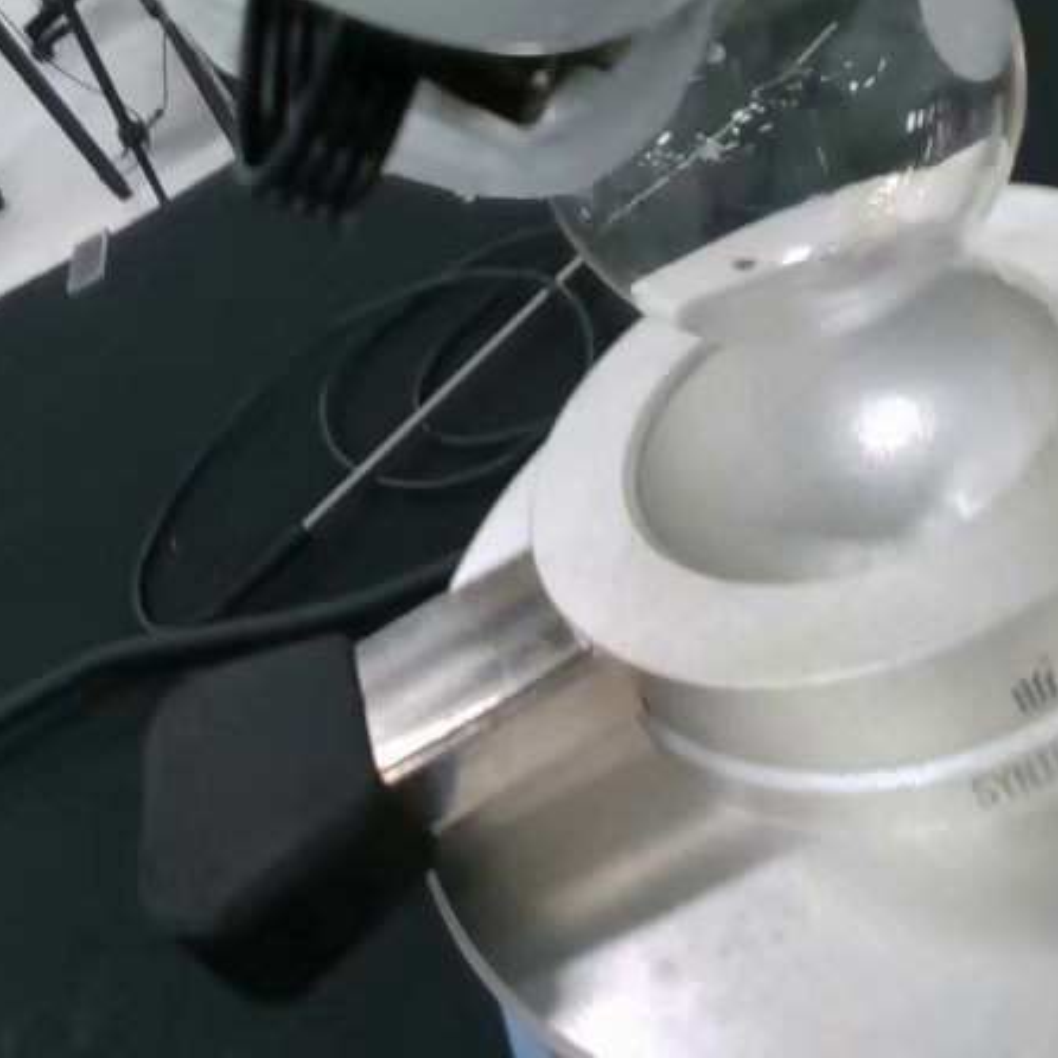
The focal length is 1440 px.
Give me the depth of the black knob. Use cm.

About 16.9 centimetres

Let's figure out how wide the black knob is. Use cm.

About 3.1 centimetres

